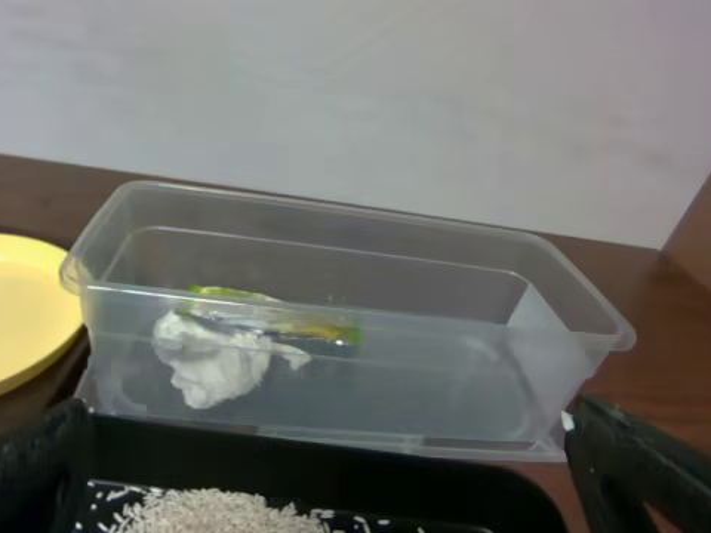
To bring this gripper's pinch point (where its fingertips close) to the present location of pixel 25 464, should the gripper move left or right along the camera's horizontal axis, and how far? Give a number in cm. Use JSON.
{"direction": "left", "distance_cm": 4.6}

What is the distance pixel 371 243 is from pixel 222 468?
0.619 ft

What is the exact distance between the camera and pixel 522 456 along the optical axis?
31.5 centimetres

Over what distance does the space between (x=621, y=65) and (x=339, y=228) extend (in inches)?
17.14

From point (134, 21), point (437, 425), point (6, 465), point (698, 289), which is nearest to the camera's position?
point (6, 465)

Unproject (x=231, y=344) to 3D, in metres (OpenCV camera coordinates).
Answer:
(-0.068, 0.042, 0.258)

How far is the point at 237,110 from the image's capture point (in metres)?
0.553

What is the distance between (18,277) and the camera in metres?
0.357

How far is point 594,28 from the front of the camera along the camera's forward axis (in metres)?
0.549

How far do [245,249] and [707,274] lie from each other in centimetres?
59.3

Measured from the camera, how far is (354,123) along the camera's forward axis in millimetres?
575

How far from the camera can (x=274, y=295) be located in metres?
0.376

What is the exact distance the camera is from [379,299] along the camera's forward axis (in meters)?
0.394

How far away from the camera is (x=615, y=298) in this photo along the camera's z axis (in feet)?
1.804

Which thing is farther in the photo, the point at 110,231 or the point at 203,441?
the point at 110,231

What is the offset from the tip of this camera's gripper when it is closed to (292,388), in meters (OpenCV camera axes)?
(-0.030, 0.038, 0.187)

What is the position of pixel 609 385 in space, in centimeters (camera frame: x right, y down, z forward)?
(20.7, 9.8, 40.8)

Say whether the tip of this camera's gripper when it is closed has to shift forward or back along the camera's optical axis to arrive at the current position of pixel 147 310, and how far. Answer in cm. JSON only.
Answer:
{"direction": "forward", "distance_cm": 14.6}

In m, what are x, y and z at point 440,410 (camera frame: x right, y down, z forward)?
(0.052, 0.089, 0.301)

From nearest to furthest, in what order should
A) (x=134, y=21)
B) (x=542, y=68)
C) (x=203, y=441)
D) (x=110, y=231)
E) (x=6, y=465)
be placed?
(x=6, y=465) → (x=203, y=441) → (x=110, y=231) → (x=134, y=21) → (x=542, y=68)

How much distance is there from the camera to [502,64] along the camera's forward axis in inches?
21.96

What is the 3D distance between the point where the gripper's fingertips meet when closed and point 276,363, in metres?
0.181

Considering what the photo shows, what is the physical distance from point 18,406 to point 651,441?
313 millimetres

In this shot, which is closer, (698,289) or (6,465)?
(6,465)

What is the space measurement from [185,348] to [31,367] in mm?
109

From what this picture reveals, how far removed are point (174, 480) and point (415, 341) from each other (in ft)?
0.485

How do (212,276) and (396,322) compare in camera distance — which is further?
(212,276)
